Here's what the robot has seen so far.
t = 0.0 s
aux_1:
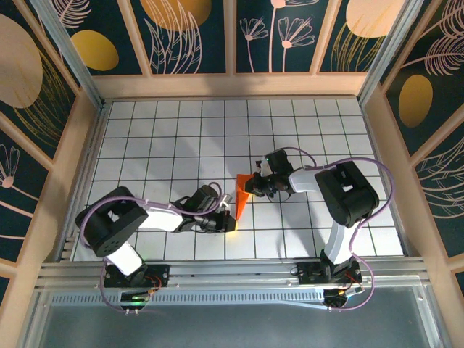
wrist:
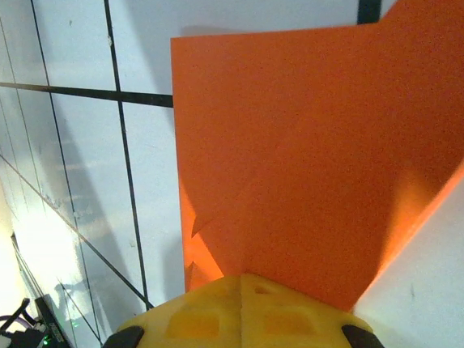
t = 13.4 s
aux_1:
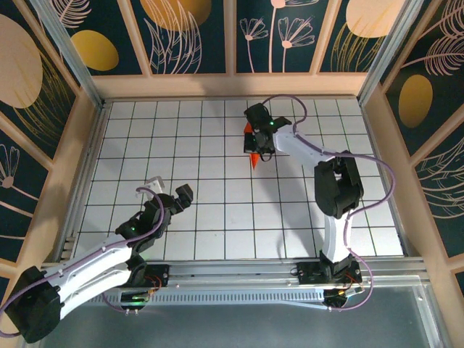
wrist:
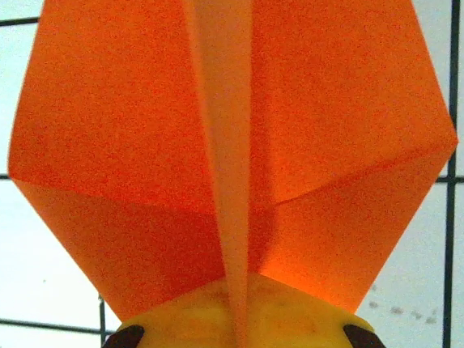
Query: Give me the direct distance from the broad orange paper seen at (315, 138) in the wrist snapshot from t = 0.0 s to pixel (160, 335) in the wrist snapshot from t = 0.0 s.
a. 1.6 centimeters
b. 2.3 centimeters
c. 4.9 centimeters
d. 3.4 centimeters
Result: c
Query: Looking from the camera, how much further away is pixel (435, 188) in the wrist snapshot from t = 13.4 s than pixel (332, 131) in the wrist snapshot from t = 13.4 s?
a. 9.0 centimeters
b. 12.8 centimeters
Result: a
